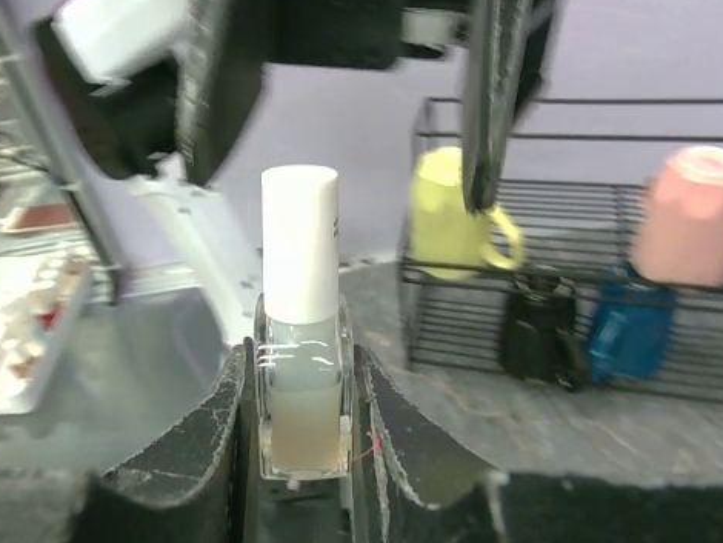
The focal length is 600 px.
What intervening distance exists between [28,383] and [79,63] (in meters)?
0.456

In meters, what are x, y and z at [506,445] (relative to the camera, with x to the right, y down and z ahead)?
(0.148, 0.178, 0.625)

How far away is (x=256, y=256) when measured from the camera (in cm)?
53.2

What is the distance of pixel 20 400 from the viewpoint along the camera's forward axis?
2.282ft

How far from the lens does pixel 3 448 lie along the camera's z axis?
675 mm

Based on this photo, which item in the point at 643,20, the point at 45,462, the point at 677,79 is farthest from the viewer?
the point at 677,79

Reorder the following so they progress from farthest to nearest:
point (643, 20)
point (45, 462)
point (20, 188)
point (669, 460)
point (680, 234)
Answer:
point (20, 188) > point (643, 20) > point (45, 462) > point (669, 460) > point (680, 234)

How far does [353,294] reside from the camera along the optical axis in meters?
0.812

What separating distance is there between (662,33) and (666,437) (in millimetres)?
485

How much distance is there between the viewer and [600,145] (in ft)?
2.811

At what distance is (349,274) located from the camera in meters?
0.842

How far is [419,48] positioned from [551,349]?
489 millimetres

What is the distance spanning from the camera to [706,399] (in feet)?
2.103

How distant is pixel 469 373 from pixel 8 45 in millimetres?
628

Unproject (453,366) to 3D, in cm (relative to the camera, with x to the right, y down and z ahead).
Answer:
(10.5, 11.1, 70.4)

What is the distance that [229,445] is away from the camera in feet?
0.303

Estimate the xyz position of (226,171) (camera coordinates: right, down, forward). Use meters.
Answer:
(-0.182, -0.135, 0.804)

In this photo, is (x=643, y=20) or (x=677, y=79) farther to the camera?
(x=677, y=79)

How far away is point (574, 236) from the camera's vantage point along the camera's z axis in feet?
2.801

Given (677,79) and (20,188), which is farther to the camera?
(20,188)

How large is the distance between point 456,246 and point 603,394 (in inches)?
9.48

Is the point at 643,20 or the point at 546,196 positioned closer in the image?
the point at 643,20

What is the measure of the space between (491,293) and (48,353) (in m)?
0.576
